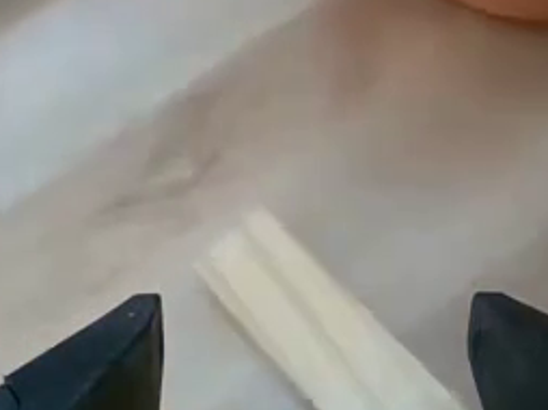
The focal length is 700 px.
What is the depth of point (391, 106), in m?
0.203
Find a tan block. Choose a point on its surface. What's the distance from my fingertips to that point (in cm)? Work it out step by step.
Where the fingertips would meet: at (314, 329), depth ≈ 11.0 cm
Tan block: at (341, 361), depth ≈ 16.2 cm
Forward = object depth - fingertip depth = 16.2 - 11.0 = 5.2 cm
Right of the fingertips ≈ 1.1 cm
Down from the fingertips ≈ 1.7 cm
Distance = √(forward² + right² + down²) = √(5.2² + 1.1² + 1.7²) = 5.6 cm
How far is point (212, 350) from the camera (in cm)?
17.9
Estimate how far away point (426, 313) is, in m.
0.173
